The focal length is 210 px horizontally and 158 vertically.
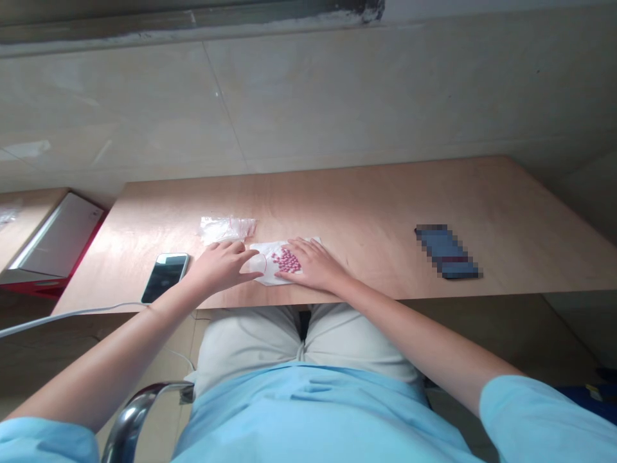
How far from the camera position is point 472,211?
0.569m

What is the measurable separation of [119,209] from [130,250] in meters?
0.193

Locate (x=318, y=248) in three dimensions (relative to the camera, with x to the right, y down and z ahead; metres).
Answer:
(0.021, 0.051, 0.474)

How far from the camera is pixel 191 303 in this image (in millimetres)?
299

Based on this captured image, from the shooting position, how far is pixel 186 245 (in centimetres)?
49.5

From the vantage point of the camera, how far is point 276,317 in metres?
0.466

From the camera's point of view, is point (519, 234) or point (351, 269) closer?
point (351, 269)

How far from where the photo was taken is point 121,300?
15.96 inches

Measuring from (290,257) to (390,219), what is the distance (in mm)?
283

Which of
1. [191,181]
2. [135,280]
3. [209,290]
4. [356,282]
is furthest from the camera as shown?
[191,181]

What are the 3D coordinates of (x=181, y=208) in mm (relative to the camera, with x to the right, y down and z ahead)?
(-363, -87, 569)

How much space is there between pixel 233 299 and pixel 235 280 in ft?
0.288

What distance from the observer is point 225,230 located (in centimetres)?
50.4

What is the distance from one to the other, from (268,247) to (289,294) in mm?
148

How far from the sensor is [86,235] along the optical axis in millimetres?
661

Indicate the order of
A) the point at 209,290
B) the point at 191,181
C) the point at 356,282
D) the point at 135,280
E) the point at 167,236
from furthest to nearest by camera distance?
the point at 191,181, the point at 167,236, the point at 135,280, the point at 356,282, the point at 209,290

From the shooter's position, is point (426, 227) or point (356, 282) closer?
point (356, 282)

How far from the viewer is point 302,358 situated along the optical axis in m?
0.379

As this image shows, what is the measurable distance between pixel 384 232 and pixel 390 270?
121 mm

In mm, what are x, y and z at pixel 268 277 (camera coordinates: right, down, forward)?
(-88, 134, 447)

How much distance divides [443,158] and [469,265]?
468 mm

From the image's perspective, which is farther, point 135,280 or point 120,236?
point 120,236

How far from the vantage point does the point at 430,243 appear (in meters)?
0.528
